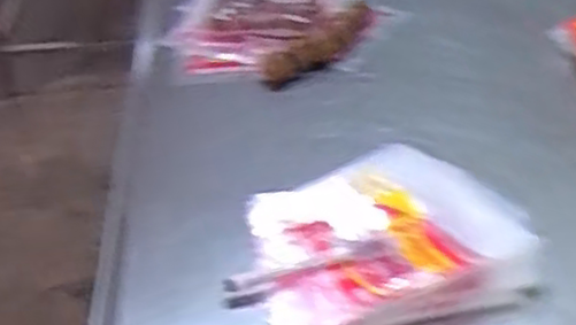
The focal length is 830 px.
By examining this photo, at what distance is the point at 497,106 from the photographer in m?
0.920

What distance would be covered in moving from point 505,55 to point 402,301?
45.8 centimetres

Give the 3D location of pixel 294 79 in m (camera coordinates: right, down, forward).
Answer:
(0.008, -0.092, 0.921)

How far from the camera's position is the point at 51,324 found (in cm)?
177.2

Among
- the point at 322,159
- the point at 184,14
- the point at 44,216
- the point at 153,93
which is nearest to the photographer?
the point at 322,159

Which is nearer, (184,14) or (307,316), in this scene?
(307,316)

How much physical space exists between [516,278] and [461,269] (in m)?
0.055

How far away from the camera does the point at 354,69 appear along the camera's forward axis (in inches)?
37.35

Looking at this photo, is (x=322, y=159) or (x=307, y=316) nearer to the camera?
(x=307, y=316)

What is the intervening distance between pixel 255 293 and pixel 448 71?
1.311 feet

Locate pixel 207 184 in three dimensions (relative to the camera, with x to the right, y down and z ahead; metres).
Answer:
(-0.080, 0.022, 0.820)

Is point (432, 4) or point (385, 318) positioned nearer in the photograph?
point (385, 318)

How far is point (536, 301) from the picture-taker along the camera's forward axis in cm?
65.6

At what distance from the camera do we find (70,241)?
197.5 cm

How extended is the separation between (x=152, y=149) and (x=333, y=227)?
262mm

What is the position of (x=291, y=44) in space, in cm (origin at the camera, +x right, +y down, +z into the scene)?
(0.4, -13.5, 94.8)

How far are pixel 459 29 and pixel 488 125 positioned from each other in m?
0.161

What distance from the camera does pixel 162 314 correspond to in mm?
701

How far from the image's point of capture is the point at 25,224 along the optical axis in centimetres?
206.8

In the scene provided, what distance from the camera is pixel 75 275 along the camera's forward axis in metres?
1.860

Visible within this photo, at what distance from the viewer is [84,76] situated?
2.339 meters

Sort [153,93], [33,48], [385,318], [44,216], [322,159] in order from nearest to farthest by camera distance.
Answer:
1. [385,318]
2. [322,159]
3. [153,93]
4. [44,216]
5. [33,48]

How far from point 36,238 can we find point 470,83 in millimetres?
1395
